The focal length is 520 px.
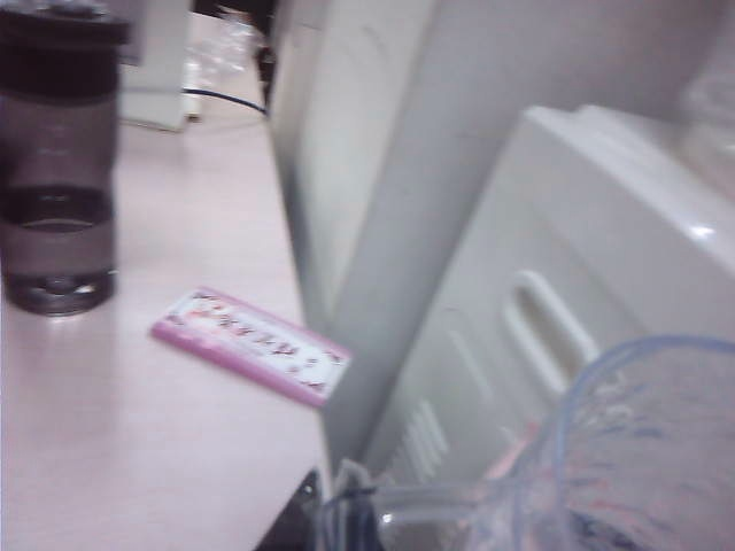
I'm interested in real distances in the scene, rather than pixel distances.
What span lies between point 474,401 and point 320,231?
0.24 metres

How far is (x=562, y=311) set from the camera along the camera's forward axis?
0.28 metres

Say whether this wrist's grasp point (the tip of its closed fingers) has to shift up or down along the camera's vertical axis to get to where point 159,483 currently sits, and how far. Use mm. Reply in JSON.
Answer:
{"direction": "down", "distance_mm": 73}

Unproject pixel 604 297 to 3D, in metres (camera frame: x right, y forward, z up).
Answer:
(0.112, 0.259, -0.010)

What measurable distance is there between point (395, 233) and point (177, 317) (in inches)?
6.80

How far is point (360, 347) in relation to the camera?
1.574 ft

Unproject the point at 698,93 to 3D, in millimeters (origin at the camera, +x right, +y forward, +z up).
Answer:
(178, 289, 102)

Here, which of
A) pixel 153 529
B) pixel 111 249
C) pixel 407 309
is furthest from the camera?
pixel 407 309

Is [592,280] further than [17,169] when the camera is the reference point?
No

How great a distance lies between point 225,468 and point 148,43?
0.46 m

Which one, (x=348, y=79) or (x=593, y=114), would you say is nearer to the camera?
(x=593, y=114)

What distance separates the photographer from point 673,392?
0.14 m

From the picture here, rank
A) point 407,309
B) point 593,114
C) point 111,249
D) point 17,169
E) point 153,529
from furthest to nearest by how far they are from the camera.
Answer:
point 407,309, point 111,249, point 593,114, point 17,169, point 153,529

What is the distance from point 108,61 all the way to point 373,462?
0.41 meters

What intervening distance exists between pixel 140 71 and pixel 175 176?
130 millimetres

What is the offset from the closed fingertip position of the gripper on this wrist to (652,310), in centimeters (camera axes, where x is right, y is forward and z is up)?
(13.2, 13.8, 2.3)

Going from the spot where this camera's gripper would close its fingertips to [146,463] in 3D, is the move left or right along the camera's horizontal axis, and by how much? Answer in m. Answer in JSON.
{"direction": "left", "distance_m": 0.118}

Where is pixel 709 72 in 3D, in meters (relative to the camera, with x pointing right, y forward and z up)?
(0.182, 0.286, 0.112)

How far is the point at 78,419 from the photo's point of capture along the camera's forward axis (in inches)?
11.75

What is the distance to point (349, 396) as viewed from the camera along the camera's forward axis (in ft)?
1.70

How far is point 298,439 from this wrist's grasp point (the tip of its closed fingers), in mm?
245

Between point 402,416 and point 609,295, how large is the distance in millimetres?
255

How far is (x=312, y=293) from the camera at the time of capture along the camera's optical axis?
0.52 meters

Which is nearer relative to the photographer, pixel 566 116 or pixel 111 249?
pixel 566 116

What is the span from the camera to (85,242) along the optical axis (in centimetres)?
33.8

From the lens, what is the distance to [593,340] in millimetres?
264

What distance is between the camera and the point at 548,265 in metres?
0.30
